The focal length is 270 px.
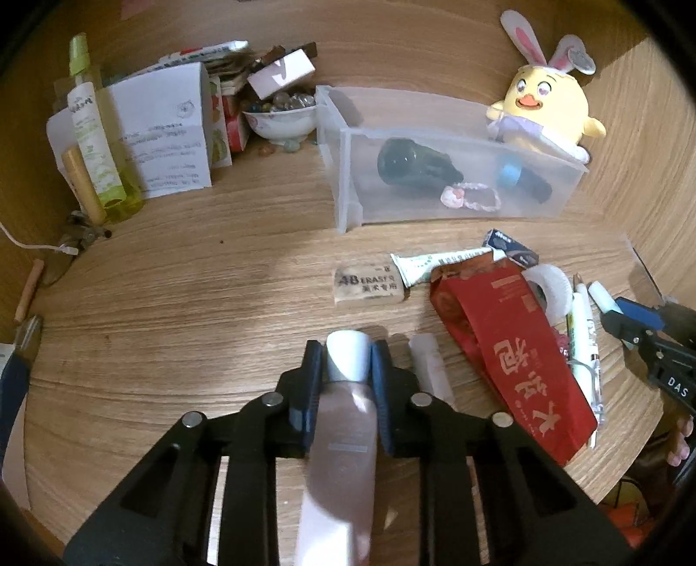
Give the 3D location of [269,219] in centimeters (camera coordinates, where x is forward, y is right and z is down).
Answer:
(20.2, -6.3, -5.0)

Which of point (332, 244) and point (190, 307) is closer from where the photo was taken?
point (190, 307)

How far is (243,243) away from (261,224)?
0.023 metres

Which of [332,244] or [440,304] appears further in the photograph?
[332,244]

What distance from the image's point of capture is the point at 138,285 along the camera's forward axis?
155mm

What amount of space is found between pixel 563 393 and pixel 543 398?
1.7cm

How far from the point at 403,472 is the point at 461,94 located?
491mm

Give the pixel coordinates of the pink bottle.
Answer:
(344, 439)

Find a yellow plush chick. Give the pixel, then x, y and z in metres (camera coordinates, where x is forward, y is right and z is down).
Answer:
(546,110), at (0.234, 0.275, -0.237)

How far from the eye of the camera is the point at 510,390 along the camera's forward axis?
10.4 centimetres

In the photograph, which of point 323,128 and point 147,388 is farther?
point 323,128

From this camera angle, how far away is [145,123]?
0.546ft

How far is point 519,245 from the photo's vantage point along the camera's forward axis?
184mm

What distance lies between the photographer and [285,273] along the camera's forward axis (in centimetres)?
16.8

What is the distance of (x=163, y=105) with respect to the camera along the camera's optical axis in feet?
0.522

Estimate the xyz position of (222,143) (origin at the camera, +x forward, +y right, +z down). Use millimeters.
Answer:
(245, -139, -154)

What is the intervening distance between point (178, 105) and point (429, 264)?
0.251 meters

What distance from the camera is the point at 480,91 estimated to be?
32.8 cm

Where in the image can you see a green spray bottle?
(94,130)

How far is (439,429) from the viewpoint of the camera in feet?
0.201
